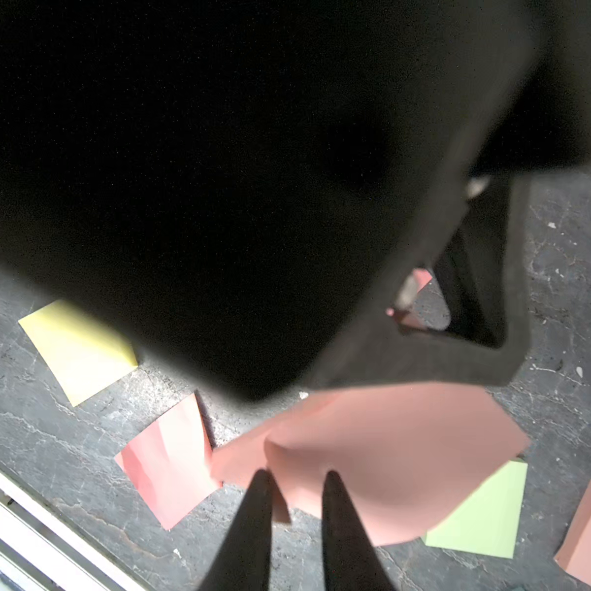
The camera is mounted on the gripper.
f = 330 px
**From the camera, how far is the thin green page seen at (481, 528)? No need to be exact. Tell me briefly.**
About 28cm.

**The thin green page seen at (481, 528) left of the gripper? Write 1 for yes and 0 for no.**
0

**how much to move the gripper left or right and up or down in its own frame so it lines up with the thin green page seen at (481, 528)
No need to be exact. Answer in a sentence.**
Move 15cm right and 20cm down.

